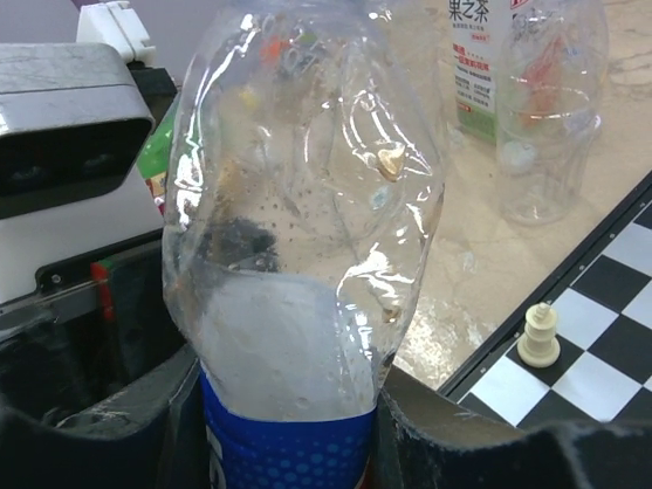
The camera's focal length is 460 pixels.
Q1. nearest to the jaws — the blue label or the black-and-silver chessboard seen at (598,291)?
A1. blue label

